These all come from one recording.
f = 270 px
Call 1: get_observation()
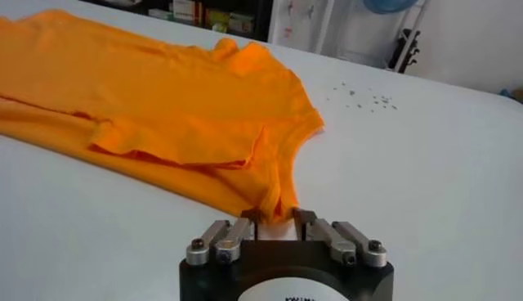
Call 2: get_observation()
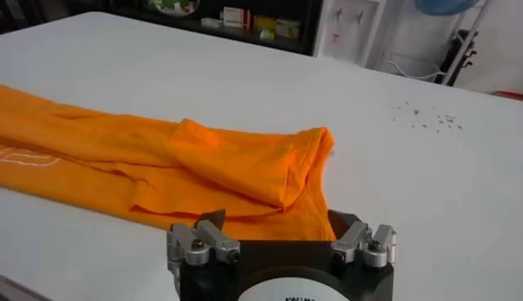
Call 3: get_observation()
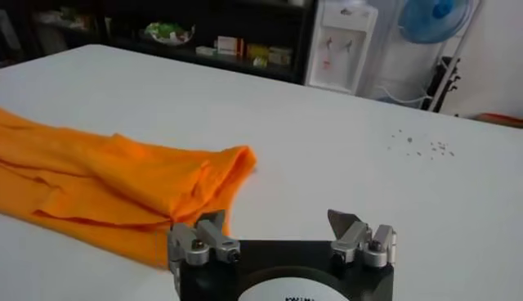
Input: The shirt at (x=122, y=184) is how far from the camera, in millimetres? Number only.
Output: 318
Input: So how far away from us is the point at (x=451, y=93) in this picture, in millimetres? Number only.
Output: 1766
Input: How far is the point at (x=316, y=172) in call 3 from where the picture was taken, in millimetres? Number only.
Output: 392
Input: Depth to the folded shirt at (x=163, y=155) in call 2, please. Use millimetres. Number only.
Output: 322
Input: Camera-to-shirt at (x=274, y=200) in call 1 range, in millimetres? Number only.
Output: 260
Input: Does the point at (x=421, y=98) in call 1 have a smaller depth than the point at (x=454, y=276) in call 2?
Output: No
